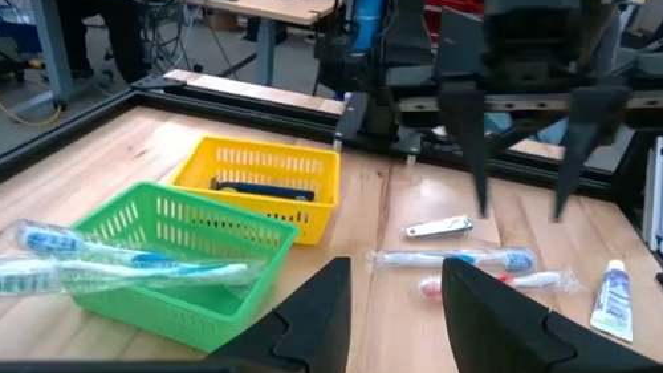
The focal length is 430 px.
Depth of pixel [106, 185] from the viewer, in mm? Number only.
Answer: 480
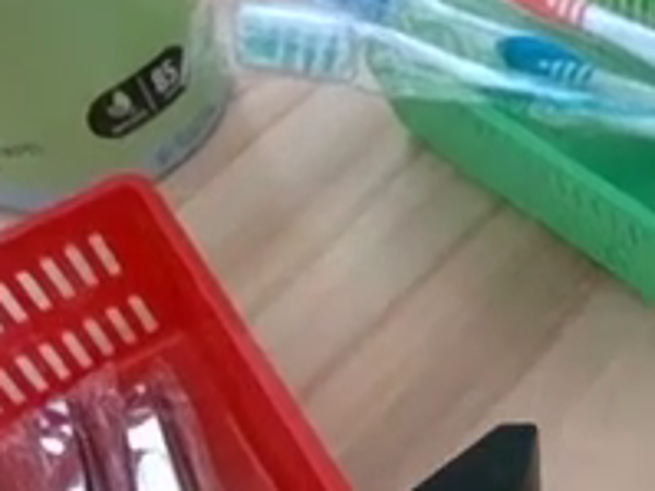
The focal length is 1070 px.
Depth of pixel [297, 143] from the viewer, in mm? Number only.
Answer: 403
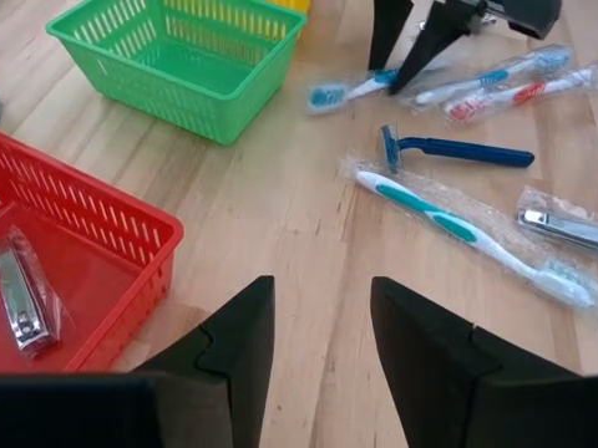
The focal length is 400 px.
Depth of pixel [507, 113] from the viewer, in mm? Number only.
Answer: 341
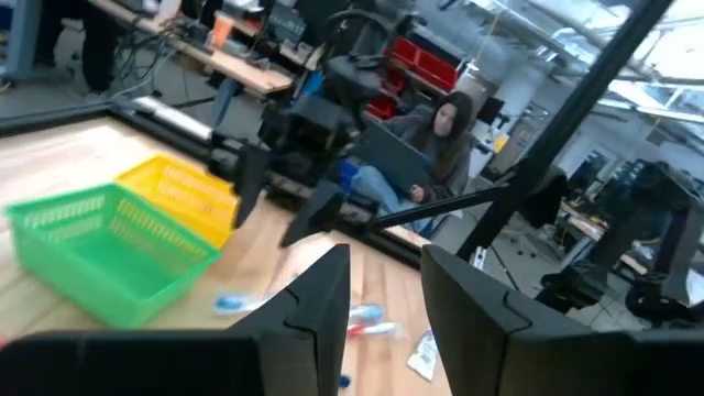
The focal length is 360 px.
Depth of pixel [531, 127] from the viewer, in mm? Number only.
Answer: 4171
